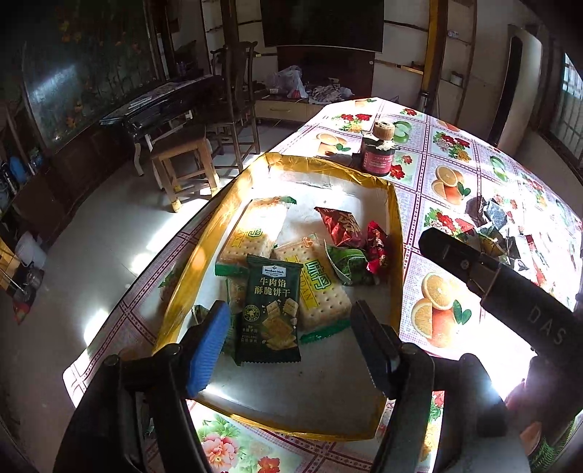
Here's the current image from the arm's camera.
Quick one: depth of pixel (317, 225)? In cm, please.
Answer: 27.4 centimetres
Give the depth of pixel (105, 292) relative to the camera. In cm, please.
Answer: 105.4 centimetres
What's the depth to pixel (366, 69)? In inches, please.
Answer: 64.5 inches
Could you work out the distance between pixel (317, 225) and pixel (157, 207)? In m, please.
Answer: 1.632 metres
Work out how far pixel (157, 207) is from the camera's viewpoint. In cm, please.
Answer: 148.9 centimetres
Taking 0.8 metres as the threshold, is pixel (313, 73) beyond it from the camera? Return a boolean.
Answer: true
